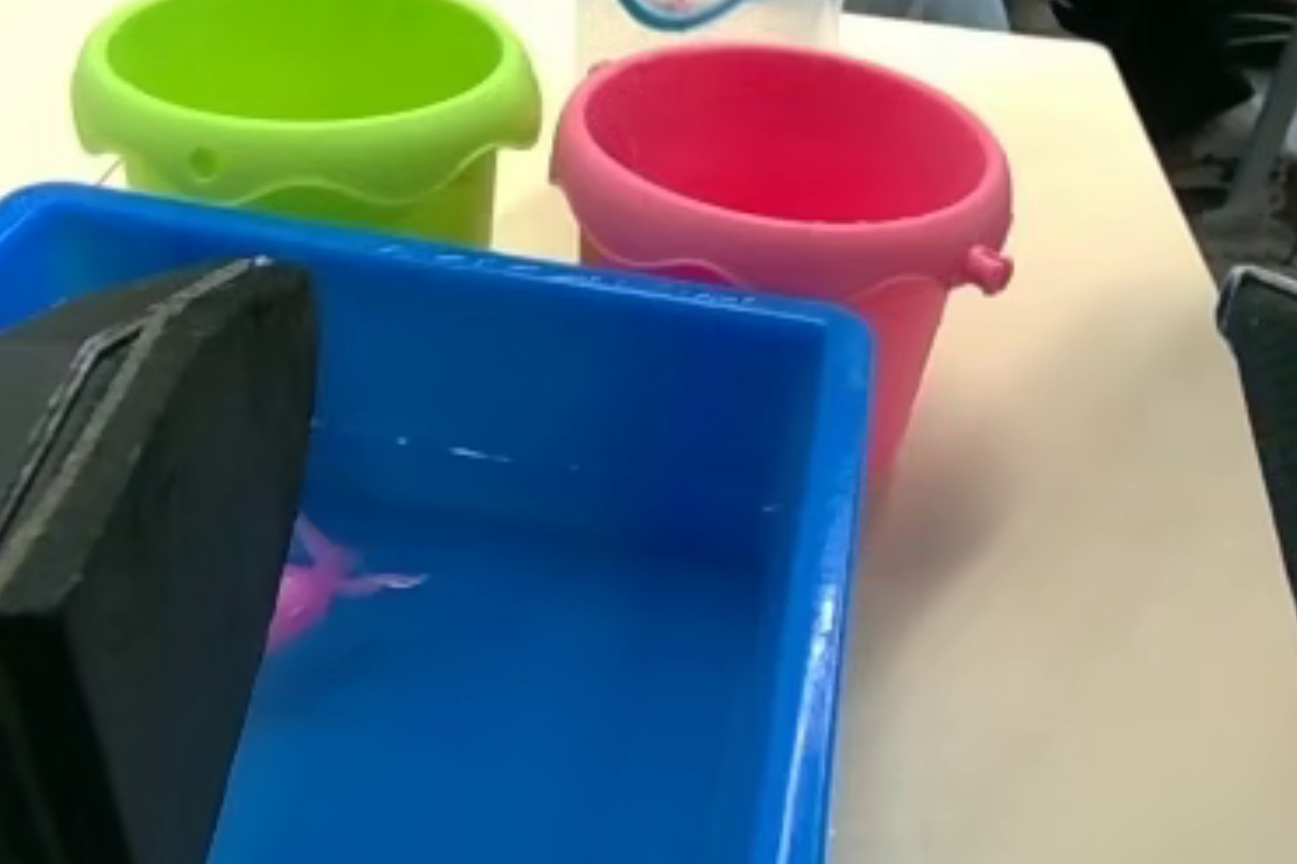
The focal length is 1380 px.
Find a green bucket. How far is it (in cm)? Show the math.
Location: (414, 117)
Edges: (86, 52), (537, 129)
Apparent size = √((537 - 86)² + (129 - 52)²) = 458 px
Actual size ≈ 11.2 cm
Depth = focal length · actual size / apparent size = 1380 · 11.2 / 458 = 33.7 cm
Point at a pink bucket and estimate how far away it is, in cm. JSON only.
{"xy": [805, 173], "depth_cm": 37.8}
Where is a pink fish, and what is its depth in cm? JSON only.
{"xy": [330, 575], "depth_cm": 30.6}
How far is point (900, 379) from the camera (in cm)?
33.2
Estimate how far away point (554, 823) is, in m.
0.253
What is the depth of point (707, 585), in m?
0.312
